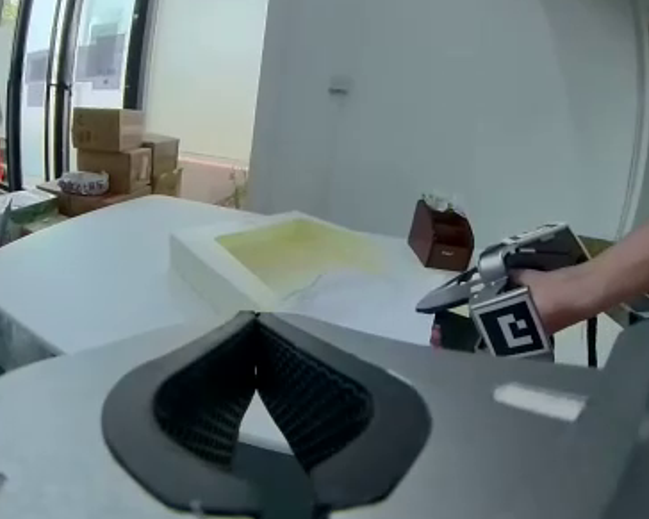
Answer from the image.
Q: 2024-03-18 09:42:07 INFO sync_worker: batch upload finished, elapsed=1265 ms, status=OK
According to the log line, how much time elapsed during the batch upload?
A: The batch upload took 1265 ms.
Q: distance camera the spot at pixel (x=352, y=116)
A: From the lens, the spot at pixel (x=352, y=116) is about 111.4 cm away.
Q: Can you tell how far the spot at pixel (x=309, y=40) is from the camera?
A: The estimated depth of the spot at pixel (x=309, y=40) from the camera is 95.4 cm.
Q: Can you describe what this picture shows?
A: A black gripper faces a white table holding a pale open box and a small brown container, while a person's hand holds another gripper device on the right and cardboard boxes are stacked in the background.
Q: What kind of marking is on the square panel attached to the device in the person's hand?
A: A black-and-white square marker
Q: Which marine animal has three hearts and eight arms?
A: The octopus has three hearts and eight arms.
Q: In this image, which is closer: the spot at pixel (x=266, y=309) or the box at pixel (x=209, y=252)?
A: Of the two, the spot at pixel (x=266, y=309) and the box at pixel (x=209, y=252), the one nearest the camera is the spot at pixel (x=266, y=309).
Q: How much farther from the viewer is the spot at pixel (x=489, y=163) than the spot at pixel (x=336, y=6)?
A: Seen from the camera, the spot at pixel (x=489, y=163) lies further off than the spot at pixel (x=336, y=6) by about 33.1 cm.
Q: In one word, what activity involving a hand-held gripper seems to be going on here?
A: Demonstration
